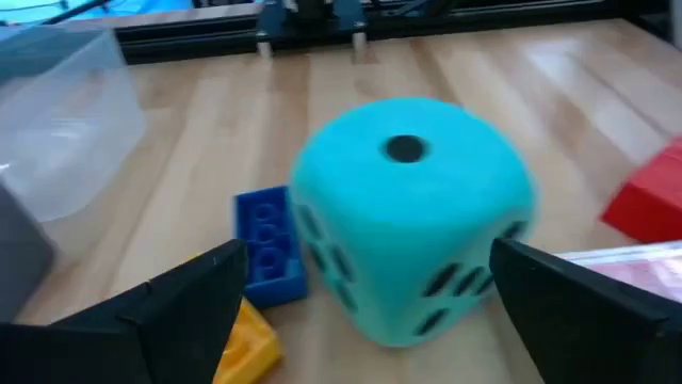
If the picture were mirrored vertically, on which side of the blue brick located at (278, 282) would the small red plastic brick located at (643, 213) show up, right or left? right
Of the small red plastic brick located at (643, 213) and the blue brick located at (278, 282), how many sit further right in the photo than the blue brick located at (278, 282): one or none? one
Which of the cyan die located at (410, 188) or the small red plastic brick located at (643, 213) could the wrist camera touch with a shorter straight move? the cyan die
